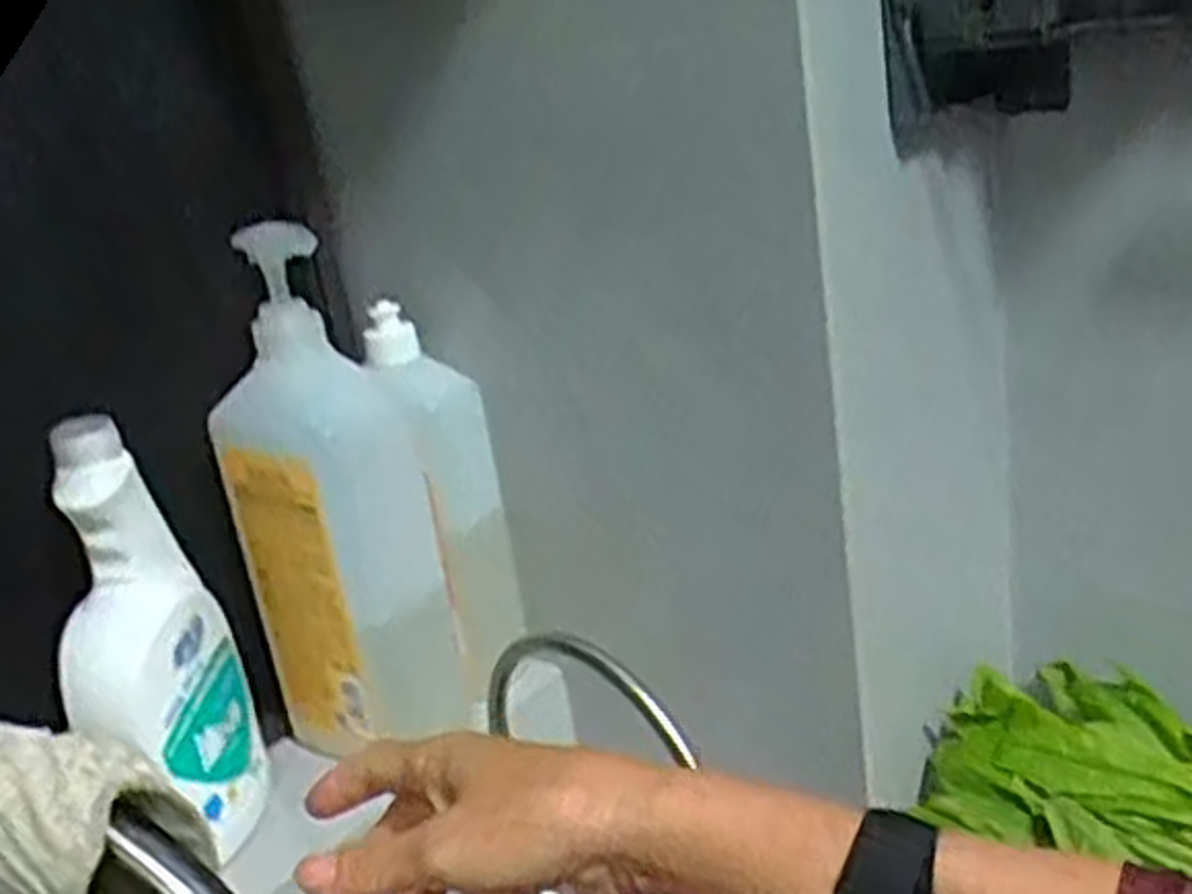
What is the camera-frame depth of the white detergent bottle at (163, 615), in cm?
65.3
